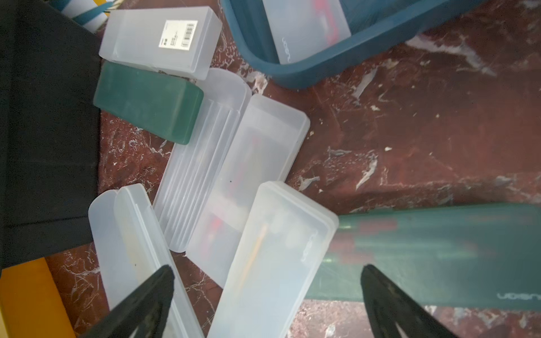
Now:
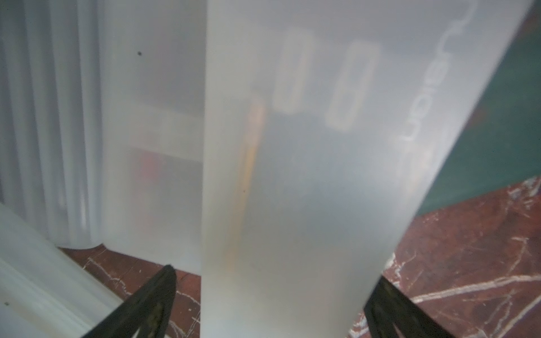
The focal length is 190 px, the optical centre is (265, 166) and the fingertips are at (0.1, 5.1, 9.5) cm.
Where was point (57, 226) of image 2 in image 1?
[167, 237]
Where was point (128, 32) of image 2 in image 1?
[229, 172]
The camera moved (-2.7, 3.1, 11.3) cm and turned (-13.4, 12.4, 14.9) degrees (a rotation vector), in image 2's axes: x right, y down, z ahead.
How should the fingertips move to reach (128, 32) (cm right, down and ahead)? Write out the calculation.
In image 1: (229, 172)
Lens distortion: small, but non-square pixels can throw off triangulation
Estimated depth ≈ 8.6 cm
Right of the camera ≈ -6.2 cm
Down from the camera ≈ -5.7 cm
From the fingertips = (right, down, depth) − fingertips = (-6.2, -5.7, 8.6) − (0.1, 5.1, 9.5) = (-6.3, -10.8, -0.9) cm
Would closing now pinch that exact spot? no
